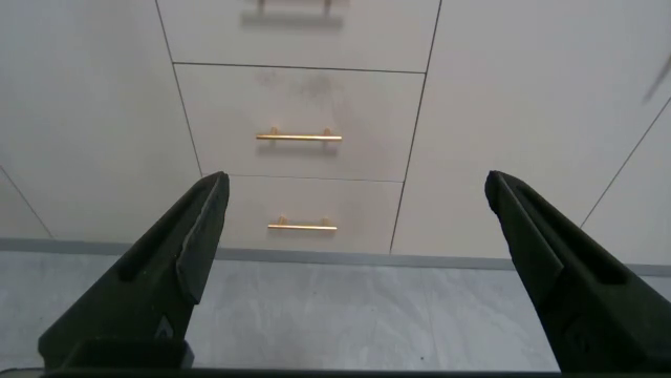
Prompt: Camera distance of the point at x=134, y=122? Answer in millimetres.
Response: 627 mm

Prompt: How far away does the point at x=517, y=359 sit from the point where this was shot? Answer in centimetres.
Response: 77.7 cm

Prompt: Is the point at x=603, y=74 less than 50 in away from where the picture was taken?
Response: Yes

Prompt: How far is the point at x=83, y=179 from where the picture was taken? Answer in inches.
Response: 28.6 in

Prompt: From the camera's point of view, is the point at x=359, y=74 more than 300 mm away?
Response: Yes

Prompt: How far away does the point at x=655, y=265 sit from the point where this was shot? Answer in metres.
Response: 0.927 m

